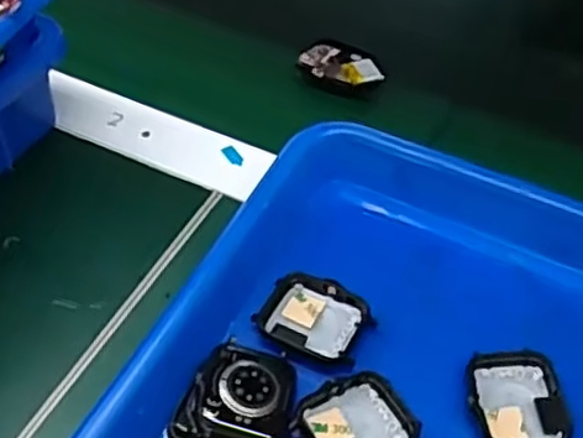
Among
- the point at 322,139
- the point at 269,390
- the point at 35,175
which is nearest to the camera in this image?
the point at 269,390

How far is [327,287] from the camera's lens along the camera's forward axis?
13.68 inches

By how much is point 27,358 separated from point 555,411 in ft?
1.031

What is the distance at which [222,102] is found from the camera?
3.586 ft

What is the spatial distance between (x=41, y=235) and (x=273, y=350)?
0.198 metres

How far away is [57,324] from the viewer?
19.12 inches

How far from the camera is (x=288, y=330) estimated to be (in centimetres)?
33.7

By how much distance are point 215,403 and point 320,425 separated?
42 mm

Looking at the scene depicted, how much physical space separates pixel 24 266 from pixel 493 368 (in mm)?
275

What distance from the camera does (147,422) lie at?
1.018 ft

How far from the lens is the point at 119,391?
29.6cm

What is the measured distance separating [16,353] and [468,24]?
3.104ft

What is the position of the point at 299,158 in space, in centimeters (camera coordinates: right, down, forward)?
(0.4, -2.9, 37.3)

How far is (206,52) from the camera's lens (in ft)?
3.644

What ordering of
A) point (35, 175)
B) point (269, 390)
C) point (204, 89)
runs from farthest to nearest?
point (204, 89) > point (35, 175) > point (269, 390)

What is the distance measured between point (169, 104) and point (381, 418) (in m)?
0.801

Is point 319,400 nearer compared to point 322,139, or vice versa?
point 319,400

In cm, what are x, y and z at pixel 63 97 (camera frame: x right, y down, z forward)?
(-12.6, -6.8, 44.1)

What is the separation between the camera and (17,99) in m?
0.394

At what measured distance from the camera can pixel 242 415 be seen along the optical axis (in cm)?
29.7

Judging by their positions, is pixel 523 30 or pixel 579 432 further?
pixel 523 30

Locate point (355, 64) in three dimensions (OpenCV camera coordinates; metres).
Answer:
(0.039, -0.094, 0.477)

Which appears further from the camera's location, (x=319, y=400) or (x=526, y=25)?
(x=526, y=25)
